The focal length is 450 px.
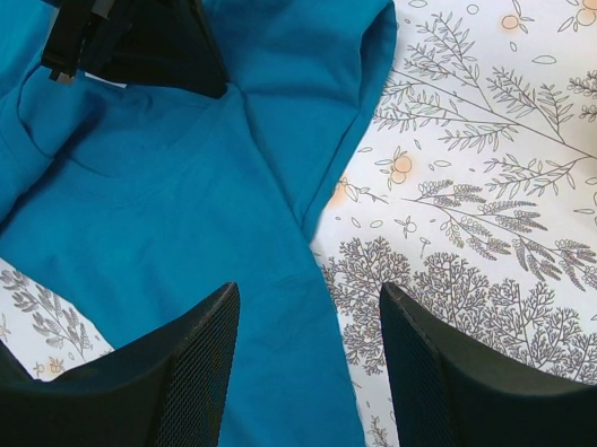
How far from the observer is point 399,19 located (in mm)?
265

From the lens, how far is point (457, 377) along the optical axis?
0.07 metres

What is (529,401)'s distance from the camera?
0.145 feet

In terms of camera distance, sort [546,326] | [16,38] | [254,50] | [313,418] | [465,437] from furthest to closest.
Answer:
1. [16,38]
2. [254,50]
3. [313,418]
4. [546,326]
5. [465,437]

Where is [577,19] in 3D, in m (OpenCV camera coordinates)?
(0.148, -0.108, 0.231)

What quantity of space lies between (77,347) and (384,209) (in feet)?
0.79

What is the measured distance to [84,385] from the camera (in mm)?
66

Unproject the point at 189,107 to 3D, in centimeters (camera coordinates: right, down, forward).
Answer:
(-7.3, -7.8, 30.3)

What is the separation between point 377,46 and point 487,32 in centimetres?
6.2

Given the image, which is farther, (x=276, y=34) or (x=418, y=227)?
(x=276, y=34)

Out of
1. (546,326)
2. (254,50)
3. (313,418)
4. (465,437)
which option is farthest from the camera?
(254,50)

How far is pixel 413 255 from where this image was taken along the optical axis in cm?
24.7

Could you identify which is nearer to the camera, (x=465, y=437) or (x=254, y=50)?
(x=465, y=437)

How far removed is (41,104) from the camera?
0.31m

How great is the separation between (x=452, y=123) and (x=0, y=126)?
301 mm

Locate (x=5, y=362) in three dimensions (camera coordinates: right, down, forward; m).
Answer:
(-0.227, 0.108, 0.345)

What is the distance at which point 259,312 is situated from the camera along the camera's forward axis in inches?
10.55

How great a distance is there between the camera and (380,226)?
0.837 ft

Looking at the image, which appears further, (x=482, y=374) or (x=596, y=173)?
(x=596, y=173)

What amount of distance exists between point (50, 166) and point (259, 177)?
0.583 feet

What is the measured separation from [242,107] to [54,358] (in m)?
0.23

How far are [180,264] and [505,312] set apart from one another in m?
0.20

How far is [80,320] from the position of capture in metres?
0.32
